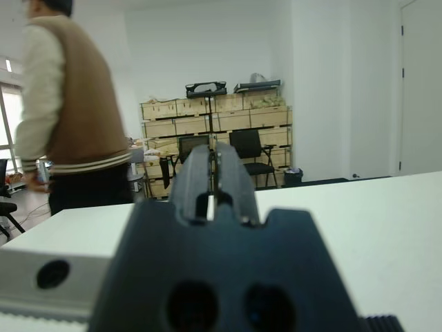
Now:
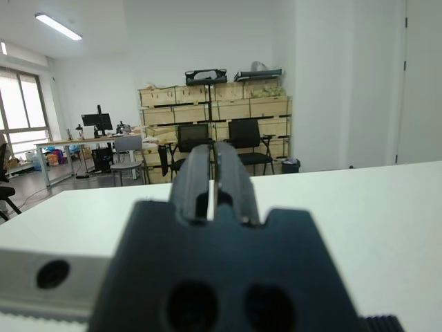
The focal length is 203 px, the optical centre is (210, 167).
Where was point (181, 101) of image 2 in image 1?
[182, 113]
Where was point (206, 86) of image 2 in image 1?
[207, 98]
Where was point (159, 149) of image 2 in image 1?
[161, 161]
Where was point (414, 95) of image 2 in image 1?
[413, 101]
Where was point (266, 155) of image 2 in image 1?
[268, 165]
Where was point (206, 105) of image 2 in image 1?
[206, 117]
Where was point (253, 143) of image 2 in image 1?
[254, 153]
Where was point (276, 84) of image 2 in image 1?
[275, 94]
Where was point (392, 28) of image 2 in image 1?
[388, 36]
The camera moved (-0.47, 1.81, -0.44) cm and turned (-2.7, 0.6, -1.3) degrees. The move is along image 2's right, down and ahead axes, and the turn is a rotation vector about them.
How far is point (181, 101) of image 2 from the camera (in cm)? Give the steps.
In image 1: (182, 113)
Lens distortion: small
Without the rotation = (182, 113) rotated by (2.7, -0.6, 1.3) degrees = (181, 102)
Parallax in y = 102 - 101 = 1 px, too small to triangulate
Depth by eye ≈ 269.3 cm
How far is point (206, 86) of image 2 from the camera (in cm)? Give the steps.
In image 1: (207, 98)
Lens distortion: small
Without the rotation = (207, 98) rotated by (2.7, -0.6, 1.3) degrees = (207, 87)
Parallax in x = 207 - 206 = 1 px, too small to triangulate
Depth by eye ≈ 264.7 cm
